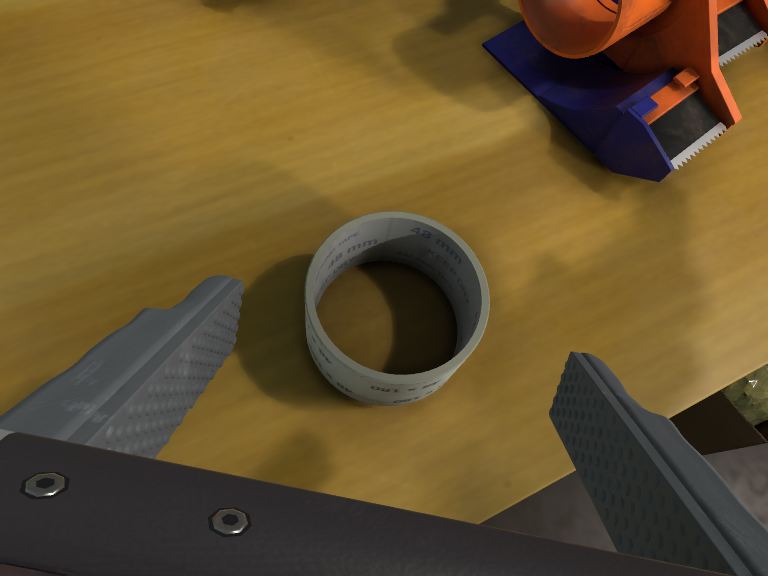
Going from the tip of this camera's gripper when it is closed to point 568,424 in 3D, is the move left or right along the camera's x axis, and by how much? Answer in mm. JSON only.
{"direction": "right", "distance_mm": 49}

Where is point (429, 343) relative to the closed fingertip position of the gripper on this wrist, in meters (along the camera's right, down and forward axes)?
(0.018, 0.009, 0.116)

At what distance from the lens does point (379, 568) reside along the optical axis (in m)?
0.063

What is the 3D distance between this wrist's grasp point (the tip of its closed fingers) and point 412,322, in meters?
0.120

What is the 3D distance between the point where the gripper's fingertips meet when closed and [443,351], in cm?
11.9

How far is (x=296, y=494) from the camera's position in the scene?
71 mm

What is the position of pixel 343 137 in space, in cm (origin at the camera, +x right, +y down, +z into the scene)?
(-2.4, -9.0, 34.5)

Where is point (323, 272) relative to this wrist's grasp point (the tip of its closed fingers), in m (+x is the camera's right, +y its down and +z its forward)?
(-0.035, -0.027, 0.095)

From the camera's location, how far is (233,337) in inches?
7.03

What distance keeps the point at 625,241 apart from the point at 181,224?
0.254 m

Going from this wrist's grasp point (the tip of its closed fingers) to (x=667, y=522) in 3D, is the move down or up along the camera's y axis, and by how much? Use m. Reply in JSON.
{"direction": "down", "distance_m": 0.026}

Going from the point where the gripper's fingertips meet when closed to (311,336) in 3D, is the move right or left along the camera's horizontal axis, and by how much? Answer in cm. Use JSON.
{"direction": "left", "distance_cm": 3.8}

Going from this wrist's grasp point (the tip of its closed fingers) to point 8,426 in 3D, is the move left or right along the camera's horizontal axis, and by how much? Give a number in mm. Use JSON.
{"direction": "left", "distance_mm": 63}

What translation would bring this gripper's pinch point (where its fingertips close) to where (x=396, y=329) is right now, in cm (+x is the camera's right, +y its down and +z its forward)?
(0.1, 0.2, 11.7)

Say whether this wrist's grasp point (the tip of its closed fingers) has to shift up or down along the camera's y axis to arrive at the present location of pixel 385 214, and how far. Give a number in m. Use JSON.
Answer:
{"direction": "up", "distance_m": 0.055}

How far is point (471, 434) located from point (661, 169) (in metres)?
0.184

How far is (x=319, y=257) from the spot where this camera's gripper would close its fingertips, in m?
0.089

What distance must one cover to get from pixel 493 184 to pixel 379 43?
124 mm

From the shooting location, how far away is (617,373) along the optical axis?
30.6 centimetres

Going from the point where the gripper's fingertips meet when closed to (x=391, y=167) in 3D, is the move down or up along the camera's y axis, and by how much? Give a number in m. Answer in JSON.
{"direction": "up", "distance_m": 0.091}
